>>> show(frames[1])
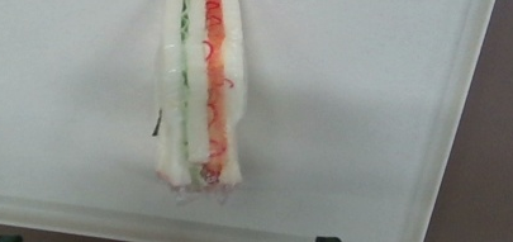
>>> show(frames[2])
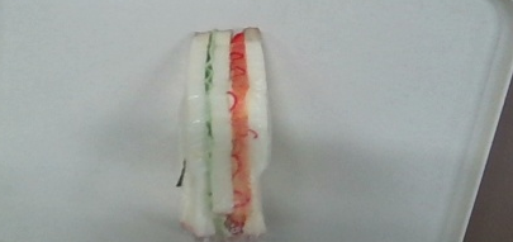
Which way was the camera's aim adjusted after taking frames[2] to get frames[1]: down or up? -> down
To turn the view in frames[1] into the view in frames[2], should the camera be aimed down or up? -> up
